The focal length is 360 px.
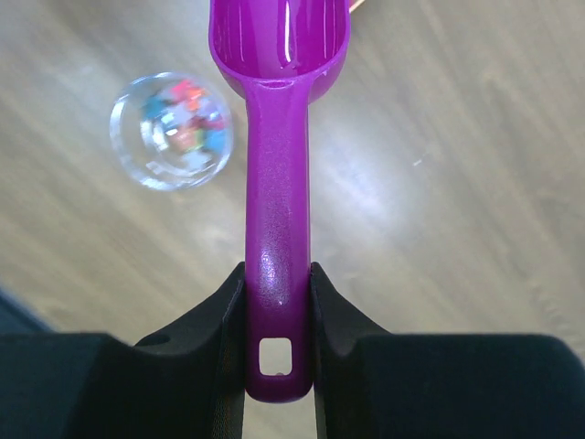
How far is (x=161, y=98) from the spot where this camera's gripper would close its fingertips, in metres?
0.205

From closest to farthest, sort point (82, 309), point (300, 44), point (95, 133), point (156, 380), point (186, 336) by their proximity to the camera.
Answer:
point (156, 380) → point (186, 336) → point (300, 44) → point (95, 133) → point (82, 309)

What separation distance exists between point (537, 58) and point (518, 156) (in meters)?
0.087

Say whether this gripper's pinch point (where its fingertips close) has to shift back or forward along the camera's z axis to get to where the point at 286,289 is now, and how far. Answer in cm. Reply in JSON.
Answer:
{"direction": "back", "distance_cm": 3.2}

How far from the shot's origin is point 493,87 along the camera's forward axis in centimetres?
31.8

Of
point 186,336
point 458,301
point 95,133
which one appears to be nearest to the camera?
point 186,336

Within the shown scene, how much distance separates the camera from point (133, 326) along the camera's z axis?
0.361 meters

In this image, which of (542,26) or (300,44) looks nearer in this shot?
(300,44)

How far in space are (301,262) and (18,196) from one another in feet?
1.031

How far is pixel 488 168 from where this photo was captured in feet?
1.122

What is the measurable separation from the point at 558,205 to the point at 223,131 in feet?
1.109

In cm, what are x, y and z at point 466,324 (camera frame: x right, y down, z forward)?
(19.0, 11.4, 39.5)

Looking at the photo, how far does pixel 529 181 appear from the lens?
0.349m

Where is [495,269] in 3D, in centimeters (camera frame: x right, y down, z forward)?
(21.3, 5.1, 37.7)

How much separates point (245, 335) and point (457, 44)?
0.310 meters

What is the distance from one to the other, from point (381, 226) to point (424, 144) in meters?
0.085

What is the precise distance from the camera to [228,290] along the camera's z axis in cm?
11.2

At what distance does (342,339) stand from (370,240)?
0.949ft

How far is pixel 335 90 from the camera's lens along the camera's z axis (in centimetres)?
30.8

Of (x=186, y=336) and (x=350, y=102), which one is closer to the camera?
(x=186, y=336)

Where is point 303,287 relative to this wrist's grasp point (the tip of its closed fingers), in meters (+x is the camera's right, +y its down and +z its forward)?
(0.009, 0.002, -0.029)

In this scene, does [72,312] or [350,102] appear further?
[72,312]

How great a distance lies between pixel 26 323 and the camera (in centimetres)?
35.1

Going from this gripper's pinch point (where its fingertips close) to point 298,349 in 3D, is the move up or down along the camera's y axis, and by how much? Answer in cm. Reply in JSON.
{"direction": "down", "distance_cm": 2.2}

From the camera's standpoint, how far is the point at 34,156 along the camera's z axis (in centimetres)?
30.4

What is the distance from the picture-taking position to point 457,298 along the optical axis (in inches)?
15.10

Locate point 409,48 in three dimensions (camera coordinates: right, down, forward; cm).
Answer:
(9.7, -14.7, 30.2)
